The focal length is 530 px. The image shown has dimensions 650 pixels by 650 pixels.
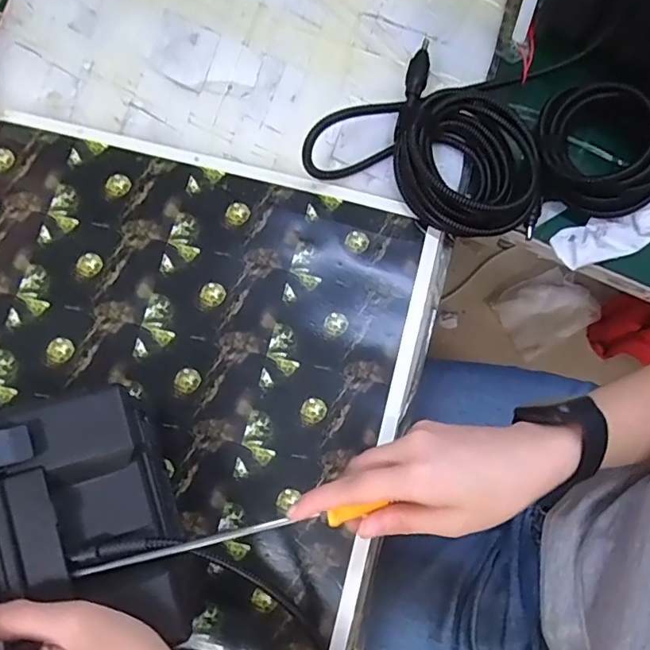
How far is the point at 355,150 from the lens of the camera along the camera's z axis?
476 millimetres

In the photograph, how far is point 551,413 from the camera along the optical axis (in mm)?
316

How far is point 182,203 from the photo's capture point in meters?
0.471

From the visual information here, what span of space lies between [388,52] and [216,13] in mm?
159

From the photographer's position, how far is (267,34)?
1.685 ft

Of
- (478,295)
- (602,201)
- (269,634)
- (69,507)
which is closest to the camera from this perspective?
(69,507)

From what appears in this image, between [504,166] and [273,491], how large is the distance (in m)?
0.337

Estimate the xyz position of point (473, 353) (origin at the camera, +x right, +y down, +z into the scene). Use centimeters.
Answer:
(32.5, 6.2, 111.3)

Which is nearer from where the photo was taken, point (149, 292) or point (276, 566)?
point (276, 566)

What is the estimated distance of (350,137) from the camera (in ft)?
1.561

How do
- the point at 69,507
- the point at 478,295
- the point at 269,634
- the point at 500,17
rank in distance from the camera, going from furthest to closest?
the point at 478,295 → the point at 500,17 → the point at 269,634 → the point at 69,507

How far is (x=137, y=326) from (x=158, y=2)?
0.991 feet

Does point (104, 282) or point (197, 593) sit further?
point (104, 282)

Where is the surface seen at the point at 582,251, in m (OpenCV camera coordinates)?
(0.222, -0.063, 0.441)

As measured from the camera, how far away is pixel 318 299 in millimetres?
443

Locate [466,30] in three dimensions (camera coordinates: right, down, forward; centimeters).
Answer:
(13.0, -26.4, 49.5)

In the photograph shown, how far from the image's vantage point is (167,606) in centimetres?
30.2

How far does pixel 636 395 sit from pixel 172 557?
0.322 metres

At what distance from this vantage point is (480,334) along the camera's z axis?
1.118 m

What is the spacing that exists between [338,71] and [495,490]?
0.394 metres

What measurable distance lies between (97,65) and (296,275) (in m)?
0.265

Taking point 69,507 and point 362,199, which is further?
point 362,199

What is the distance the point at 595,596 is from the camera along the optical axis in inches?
12.96
